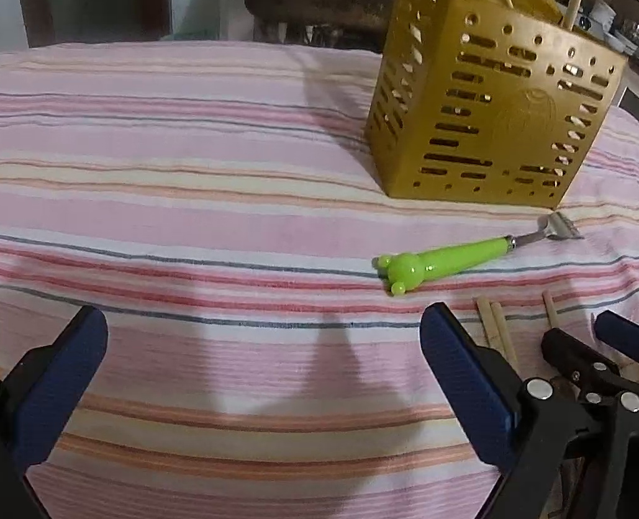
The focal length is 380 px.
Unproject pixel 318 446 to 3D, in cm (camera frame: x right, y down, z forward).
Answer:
(0.2, 7.2, 13.5)

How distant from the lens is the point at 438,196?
0.233m

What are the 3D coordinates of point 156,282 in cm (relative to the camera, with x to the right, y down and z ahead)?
(-7.3, 1.2, 16.2)

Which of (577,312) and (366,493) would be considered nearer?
(366,493)

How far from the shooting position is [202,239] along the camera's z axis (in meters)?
0.182

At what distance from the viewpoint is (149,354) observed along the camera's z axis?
0.466 ft

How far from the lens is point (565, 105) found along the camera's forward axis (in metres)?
0.188

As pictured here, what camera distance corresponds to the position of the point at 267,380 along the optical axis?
0.147 meters

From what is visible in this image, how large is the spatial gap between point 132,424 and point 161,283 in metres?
0.066

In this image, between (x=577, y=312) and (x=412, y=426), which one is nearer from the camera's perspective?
(x=412, y=426)

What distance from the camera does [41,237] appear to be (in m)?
0.159

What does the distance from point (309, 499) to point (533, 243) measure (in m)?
0.197

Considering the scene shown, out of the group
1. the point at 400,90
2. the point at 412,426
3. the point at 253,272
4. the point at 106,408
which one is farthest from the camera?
the point at 400,90

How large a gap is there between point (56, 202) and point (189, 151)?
0.087m

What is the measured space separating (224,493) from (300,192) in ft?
0.518

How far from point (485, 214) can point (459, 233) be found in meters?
0.032

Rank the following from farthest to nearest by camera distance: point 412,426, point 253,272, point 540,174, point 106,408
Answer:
point 540,174, point 253,272, point 412,426, point 106,408

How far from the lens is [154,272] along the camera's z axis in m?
0.165

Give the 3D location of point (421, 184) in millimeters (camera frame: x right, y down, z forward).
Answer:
(63, -44, 225)

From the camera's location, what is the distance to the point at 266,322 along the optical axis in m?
0.163

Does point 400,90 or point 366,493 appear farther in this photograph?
point 400,90

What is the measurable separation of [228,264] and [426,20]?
15.8 cm

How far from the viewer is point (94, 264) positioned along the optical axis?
0.521ft
